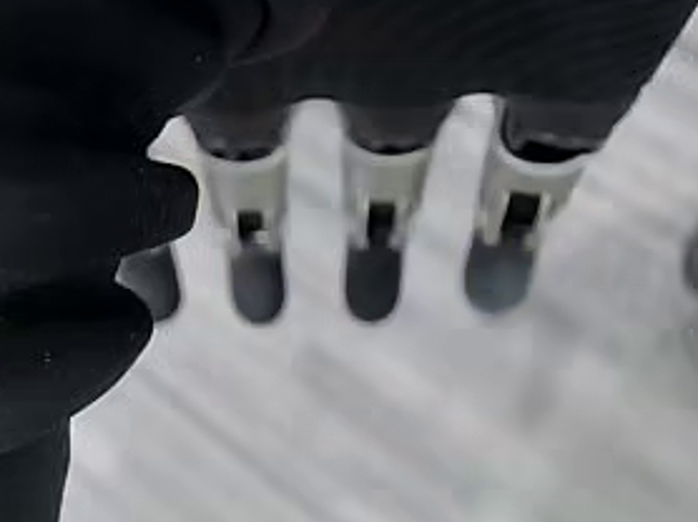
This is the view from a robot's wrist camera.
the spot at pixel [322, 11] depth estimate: 8 cm
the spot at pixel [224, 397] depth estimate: 60 cm
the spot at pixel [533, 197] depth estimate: 15 cm
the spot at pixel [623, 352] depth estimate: 53 cm
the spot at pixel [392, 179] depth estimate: 15 cm
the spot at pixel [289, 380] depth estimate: 59 cm
